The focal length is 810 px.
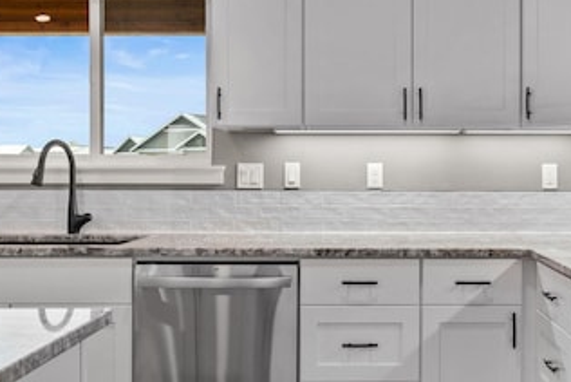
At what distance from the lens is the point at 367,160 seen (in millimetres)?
3575

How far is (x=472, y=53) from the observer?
10.5 feet

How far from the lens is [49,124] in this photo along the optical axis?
3842 mm

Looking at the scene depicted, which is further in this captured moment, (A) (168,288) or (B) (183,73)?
(B) (183,73)

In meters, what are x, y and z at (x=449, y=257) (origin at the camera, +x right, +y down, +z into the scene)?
(0.60, 0.25, 2.94)

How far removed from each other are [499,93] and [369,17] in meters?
0.61

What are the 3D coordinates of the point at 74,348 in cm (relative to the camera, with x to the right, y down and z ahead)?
(-39, 29, 157)

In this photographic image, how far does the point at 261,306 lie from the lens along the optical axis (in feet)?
9.83

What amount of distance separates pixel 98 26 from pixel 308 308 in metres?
1.70

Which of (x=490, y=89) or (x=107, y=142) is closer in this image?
(x=490, y=89)

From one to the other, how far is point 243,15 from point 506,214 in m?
1.43

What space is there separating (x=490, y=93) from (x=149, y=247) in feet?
4.79

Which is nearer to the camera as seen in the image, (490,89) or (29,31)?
(490,89)

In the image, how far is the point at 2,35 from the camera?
388 centimetres

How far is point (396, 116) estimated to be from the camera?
324 centimetres

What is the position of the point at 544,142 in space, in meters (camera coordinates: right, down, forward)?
(1.16, -0.22, 3.51)

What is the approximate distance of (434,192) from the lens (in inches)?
140

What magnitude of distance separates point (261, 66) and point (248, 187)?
0.59m

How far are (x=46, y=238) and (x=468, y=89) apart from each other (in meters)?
1.87

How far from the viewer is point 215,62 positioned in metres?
3.32

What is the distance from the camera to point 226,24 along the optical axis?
329 centimetres
